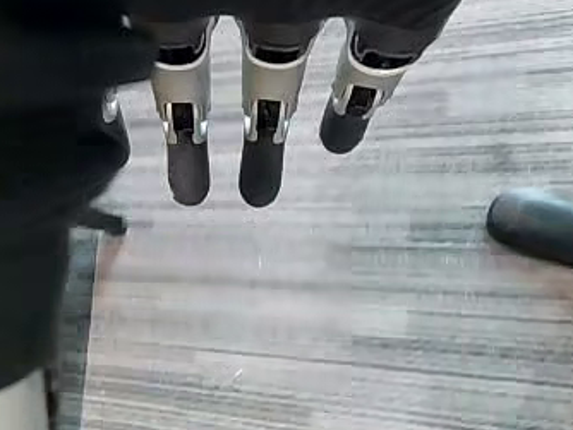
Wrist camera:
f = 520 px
Prompt: Please report the distance between the lens and the point at column 493, row 84. (Unit: mm)
Response: 563 mm

Prompt: What distance is the point at column 500, row 125 from the camera at? (Unit: mm)
Response: 557 mm

Prompt: Say how much deeper the point at column 229, row 343 sits than the point at column 549, row 352. (Unit: mm)
Response: 79 mm

Prompt: How far from the camera would you say the point at column 434, row 173 is? (Unit: mm)
Response: 567 mm

Prompt: What distance is the point at column 422, row 24 from the camera at? (Unit: mm)
Response: 83 mm

Prompt: How far away from the viewer does the point at column 518, row 77 sit? (Unit: mm)
Response: 559 mm

